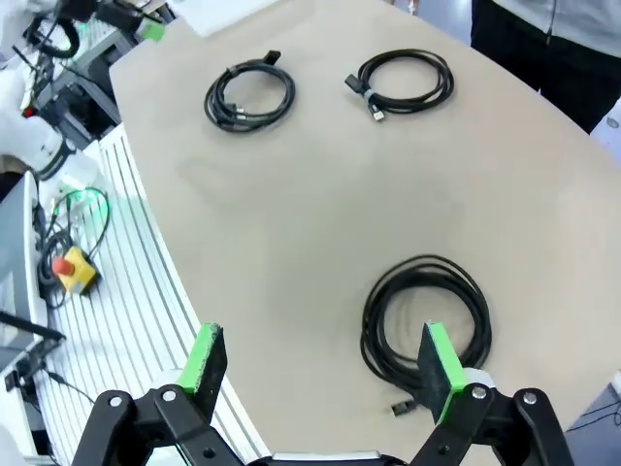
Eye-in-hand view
[request] Give me the depth of the yellow emergency button located at (73, 273). Give it in mm. No need to be exact. Answer in JSON.
[reply] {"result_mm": 623}
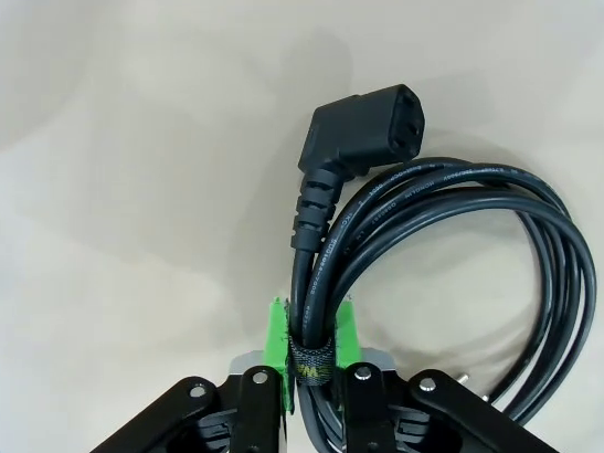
[request] Give me the depth of the tan tabletop located at (128, 174). Give it in mm. No need to be exact. Answer in JSON.
[reply] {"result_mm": 152}
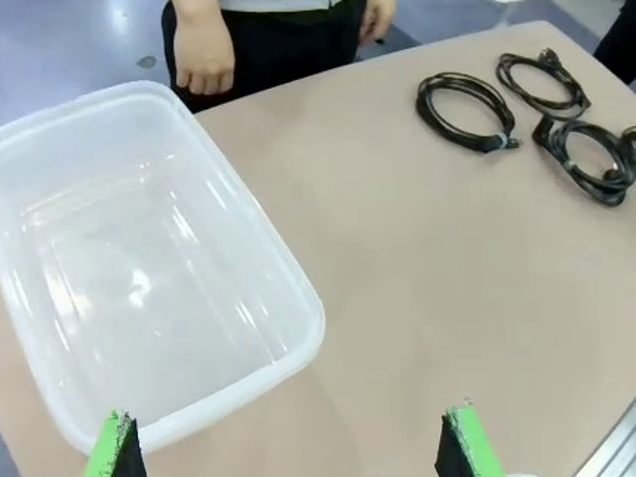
[request] Give me the depth of the coils located at (466, 110). Give it in mm. No need to be exact. Answer in JSON.
[reply] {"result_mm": 774}
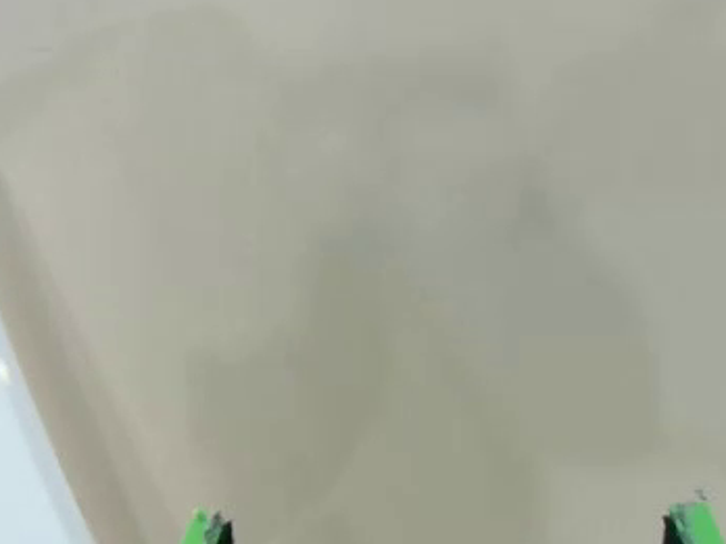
[request] Give me the depth of the surface at (65, 107). Give it in mm. No need to be exact. Answer in JSON.
[reply] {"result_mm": 307}
